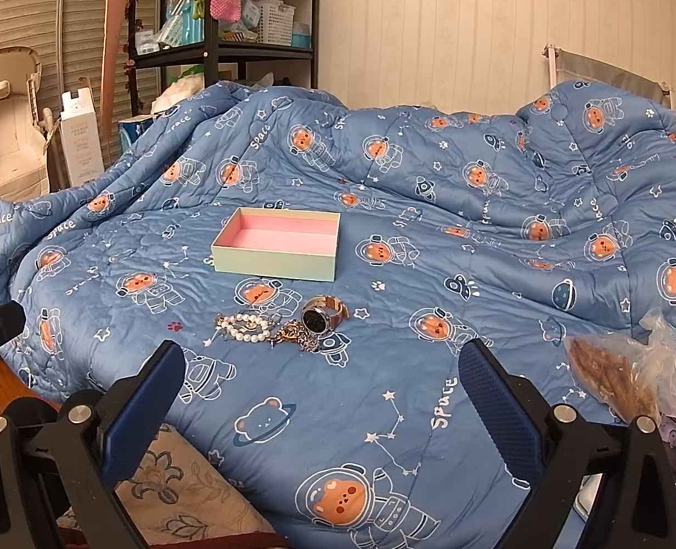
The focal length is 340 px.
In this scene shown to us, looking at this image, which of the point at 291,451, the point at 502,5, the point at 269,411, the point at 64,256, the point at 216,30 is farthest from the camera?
the point at 502,5

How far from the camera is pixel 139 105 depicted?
43.65 inches

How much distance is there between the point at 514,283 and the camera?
50.4cm

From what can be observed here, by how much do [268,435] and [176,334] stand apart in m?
0.184

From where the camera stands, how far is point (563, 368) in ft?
1.219

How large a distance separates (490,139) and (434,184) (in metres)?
0.202

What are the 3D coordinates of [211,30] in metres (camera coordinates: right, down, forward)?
(-0.397, -0.770, 0.820)

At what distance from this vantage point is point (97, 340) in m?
0.366

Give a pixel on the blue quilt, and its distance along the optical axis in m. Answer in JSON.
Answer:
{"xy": [430, 273], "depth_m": 0.552}

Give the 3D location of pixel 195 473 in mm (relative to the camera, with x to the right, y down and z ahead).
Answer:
(-120, 177, 241)

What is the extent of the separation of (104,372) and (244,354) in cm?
19.1

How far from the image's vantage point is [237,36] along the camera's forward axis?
0.969 meters

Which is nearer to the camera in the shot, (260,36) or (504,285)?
(504,285)

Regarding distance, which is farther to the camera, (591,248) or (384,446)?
(591,248)

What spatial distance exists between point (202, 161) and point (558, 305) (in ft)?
2.571

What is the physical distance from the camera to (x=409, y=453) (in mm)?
293

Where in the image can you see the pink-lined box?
[276, 250]

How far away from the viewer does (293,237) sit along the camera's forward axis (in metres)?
0.638

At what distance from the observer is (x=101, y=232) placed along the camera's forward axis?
598mm

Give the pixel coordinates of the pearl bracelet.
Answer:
[243,326]
